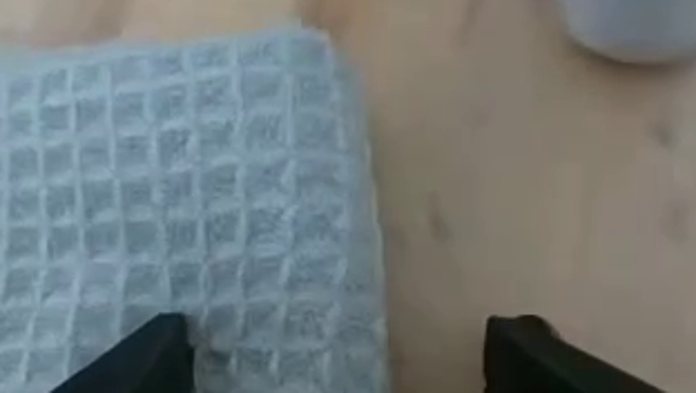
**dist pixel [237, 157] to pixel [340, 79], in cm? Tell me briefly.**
Measured point to point, pixel [237, 157] and pixel [340, 79] are 2.1 centimeters apart.

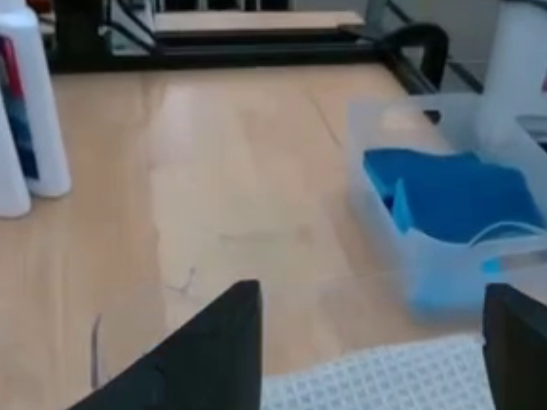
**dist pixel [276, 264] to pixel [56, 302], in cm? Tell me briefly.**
Measured point to point, pixel [276, 264] and pixel [56, 302] are 15.5 centimeters apart.

